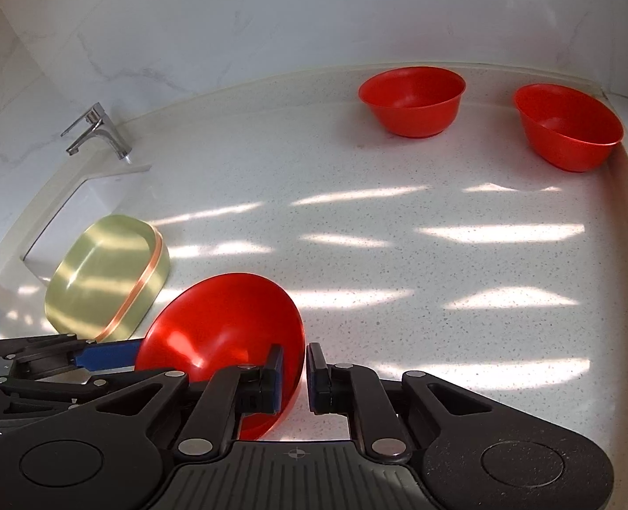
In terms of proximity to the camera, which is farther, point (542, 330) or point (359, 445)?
point (542, 330)

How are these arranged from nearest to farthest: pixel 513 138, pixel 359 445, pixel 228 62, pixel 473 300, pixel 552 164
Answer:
pixel 359 445 → pixel 473 300 → pixel 552 164 → pixel 513 138 → pixel 228 62

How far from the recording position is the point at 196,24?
15.20 inches

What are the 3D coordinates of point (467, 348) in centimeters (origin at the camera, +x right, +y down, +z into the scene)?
(9.3, 5.5, 17.5)

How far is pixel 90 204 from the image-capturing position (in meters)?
0.682

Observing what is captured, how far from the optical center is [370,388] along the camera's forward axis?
7.7cm

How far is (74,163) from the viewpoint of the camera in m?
0.742

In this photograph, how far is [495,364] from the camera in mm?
162

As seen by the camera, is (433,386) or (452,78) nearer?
(433,386)

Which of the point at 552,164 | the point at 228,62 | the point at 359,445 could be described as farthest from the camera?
the point at 228,62

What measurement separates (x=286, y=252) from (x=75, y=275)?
0.261 metres

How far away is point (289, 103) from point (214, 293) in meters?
0.373

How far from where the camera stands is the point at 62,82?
0.586 m

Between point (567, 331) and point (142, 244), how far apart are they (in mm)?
386

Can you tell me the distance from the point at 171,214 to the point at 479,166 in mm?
354

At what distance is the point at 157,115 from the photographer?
59.1cm

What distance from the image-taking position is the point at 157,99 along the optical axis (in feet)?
1.829

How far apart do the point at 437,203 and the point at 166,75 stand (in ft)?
1.744

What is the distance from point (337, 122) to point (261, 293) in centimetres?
29.0

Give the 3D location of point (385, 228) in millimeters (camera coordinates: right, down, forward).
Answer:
(57, -21, 255)

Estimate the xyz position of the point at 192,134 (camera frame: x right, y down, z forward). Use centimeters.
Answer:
(-21.8, -22.2, 53.8)

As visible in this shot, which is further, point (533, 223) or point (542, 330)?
point (533, 223)

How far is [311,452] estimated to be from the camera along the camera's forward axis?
5.3cm
